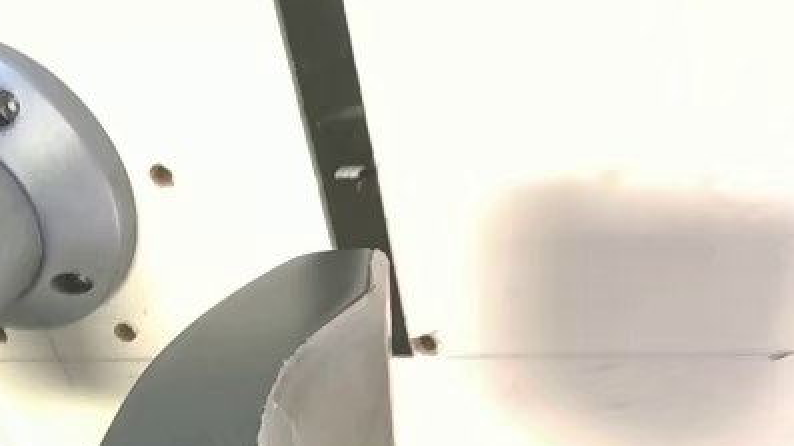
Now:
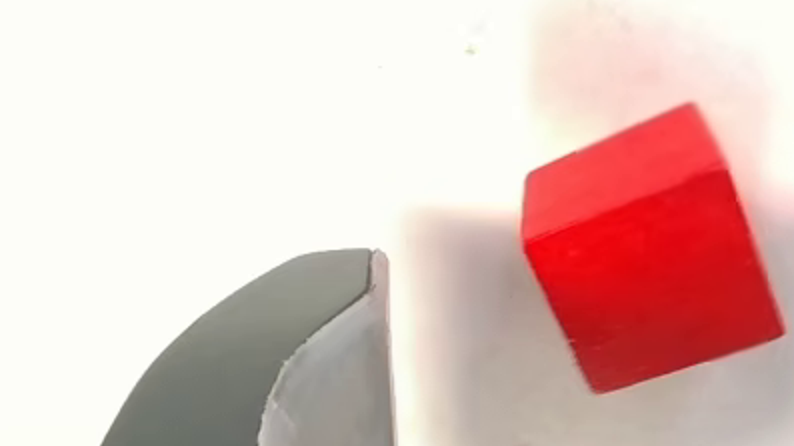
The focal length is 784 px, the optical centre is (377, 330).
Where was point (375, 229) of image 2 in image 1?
out of view
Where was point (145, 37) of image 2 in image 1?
out of view
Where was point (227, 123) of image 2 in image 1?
out of view
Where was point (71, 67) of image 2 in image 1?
out of view
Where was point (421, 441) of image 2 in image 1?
out of view
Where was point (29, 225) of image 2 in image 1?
out of view
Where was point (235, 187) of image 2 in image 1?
out of view
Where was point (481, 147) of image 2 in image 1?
out of view
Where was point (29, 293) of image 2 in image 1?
out of view
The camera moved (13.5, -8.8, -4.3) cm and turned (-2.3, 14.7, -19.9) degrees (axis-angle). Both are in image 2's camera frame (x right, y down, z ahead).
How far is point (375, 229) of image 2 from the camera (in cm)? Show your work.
Same point in image 1: out of view, so can't triangulate
Depth ≈ 20.4 cm
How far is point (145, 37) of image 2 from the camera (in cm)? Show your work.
Same point in image 1: out of view, so can't triangulate
Depth ≈ 18.9 cm
